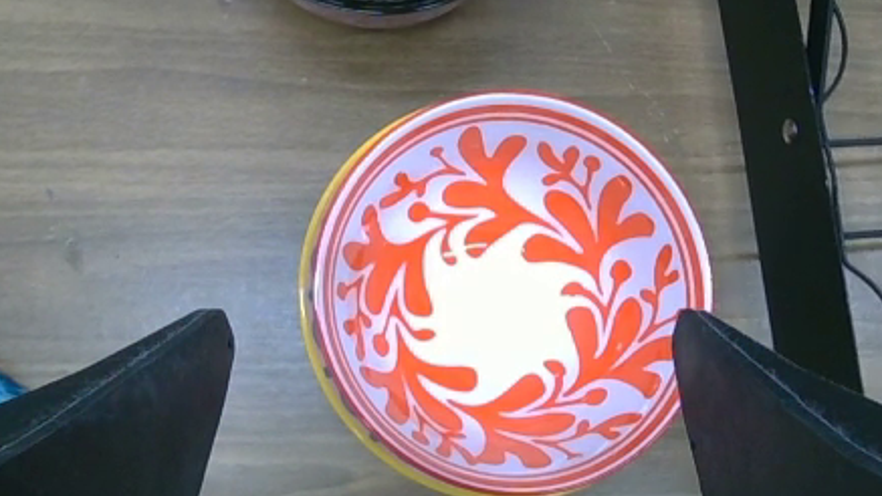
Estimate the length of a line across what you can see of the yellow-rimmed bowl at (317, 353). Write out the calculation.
Real span ≈ 11.7 cm
Edges: (441, 490), (561, 101)
Span in pixels = √((561 - 441)² + (490 - 101)²) = 407 px
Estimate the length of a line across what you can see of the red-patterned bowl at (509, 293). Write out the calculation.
Real span ≈ 11.7 cm
Edges: (445, 490), (558, 99)
Span in pixels = √((558 - 445)² + (490 - 99)²) = 407 px
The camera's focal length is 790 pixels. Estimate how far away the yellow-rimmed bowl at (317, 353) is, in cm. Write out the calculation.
Depth = focal length × real span / span in pixels = 790 × 11.7 / 407 = 22.7 cm
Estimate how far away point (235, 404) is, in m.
0.283
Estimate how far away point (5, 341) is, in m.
0.277
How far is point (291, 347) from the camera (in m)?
0.290
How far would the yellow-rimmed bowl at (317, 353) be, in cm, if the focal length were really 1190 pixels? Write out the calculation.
Depth = focal length × real span / span in pixels = 1190 × 11.7 / 407 = 34.2 cm
